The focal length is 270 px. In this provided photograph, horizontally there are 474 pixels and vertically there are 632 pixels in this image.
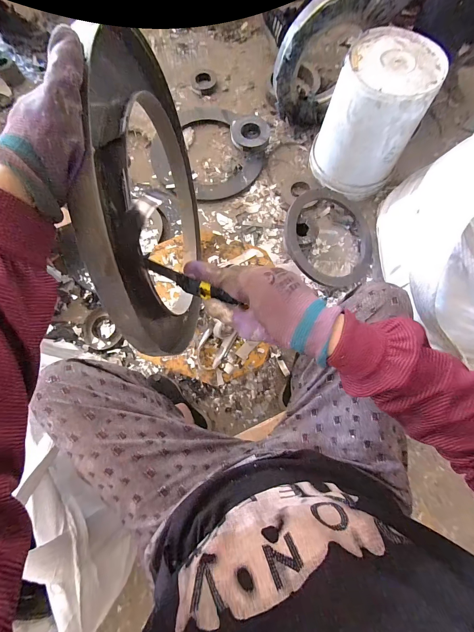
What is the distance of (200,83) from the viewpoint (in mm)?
1193

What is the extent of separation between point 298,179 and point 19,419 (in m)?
1.141

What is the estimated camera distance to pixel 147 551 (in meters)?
0.391

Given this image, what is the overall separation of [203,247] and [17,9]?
5.576 feet

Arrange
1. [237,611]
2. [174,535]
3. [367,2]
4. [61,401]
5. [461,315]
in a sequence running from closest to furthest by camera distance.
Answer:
[237,611]
[174,535]
[61,401]
[461,315]
[367,2]

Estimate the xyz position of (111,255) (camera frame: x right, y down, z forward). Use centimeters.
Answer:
(-11.8, -5.7, 25.2)

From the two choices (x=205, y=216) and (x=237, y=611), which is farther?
(x=205, y=216)

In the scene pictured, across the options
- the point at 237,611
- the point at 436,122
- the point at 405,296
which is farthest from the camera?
the point at 436,122

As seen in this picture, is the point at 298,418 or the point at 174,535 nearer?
the point at 174,535

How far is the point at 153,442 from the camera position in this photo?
1.467 feet

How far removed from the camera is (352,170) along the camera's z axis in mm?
907

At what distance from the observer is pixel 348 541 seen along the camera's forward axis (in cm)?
21.3

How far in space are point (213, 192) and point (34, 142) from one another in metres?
0.946

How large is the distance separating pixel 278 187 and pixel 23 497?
1.142 meters

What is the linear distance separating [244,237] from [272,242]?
0.109 meters

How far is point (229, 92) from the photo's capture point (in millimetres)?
1206

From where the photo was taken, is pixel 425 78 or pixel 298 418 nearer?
pixel 298 418

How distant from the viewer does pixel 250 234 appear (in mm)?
1010

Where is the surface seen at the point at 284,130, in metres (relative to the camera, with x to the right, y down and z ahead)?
(0.205, -0.796, 1.150)

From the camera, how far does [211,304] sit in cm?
30.0

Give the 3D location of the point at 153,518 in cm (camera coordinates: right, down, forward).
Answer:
(-12.8, 31.1, 41.2)

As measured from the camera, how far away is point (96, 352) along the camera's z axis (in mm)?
916

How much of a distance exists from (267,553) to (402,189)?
1.125 metres
